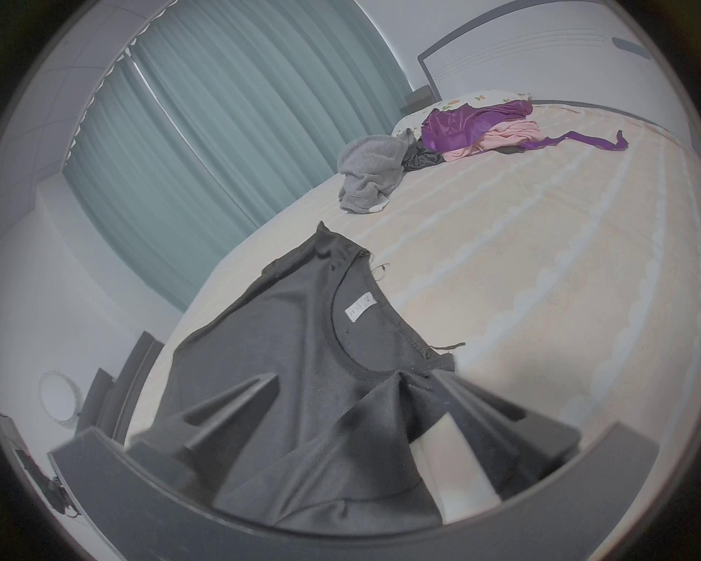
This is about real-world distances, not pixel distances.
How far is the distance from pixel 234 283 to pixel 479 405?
2.093ft

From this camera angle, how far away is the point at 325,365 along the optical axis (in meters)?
0.162

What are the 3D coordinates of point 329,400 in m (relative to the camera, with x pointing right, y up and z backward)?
(-0.017, -0.096, -0.137)

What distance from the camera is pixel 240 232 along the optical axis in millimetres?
1500

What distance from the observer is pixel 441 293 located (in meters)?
0.155

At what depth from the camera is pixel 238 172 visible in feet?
4.021

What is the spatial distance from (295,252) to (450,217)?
26.6 centimetres

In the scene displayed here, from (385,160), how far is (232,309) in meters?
0.461

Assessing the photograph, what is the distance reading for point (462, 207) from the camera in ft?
0.706

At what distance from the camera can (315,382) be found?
0.155 m

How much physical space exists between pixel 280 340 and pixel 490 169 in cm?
41.1

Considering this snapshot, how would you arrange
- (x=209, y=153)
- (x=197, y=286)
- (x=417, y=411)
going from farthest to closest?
(x=197, y=286)
(x=209, y=153)
(x=417, y=411)

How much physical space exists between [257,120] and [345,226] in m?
1.420

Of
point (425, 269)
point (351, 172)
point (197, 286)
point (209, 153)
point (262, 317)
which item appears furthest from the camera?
point (197, 286)

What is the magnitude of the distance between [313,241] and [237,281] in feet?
1.206

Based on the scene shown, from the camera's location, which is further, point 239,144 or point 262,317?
point 239,144

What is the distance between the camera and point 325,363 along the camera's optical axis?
164mm

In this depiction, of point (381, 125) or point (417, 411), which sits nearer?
point (417, 411)

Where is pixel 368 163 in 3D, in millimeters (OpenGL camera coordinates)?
(38, 238, -347)

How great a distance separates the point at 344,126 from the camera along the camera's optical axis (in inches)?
46.62

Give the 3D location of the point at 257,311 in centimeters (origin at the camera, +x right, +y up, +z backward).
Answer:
(-15.6, -5.2, -29.9)

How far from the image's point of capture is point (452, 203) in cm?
23.2
